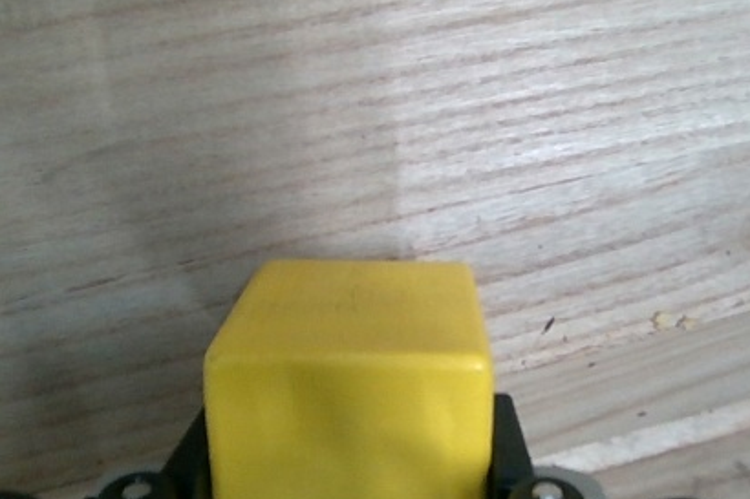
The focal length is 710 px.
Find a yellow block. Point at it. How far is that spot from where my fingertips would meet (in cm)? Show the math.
Where the fingertips would meet: pixel (365, 432), depth ~ 16.4 cm
Yellow block: pixel (348, 371), depth ~ 11.7 cm
Ahead = object depth - fingertip depth = 11.7 - 16.4 = -4.7 cm
Right of the fingertips ~ 0.0 cm
Down from the fingertips ~ -2.7 cm
Distance = sqrt(ahead**2 + right**2 + down**2) = sqrt((-4.7)**2 + 0.0**2 + (-2.7)**2) = 5.4 cm
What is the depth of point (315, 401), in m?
0.118
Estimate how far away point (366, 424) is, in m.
0.119
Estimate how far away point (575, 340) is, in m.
0.205
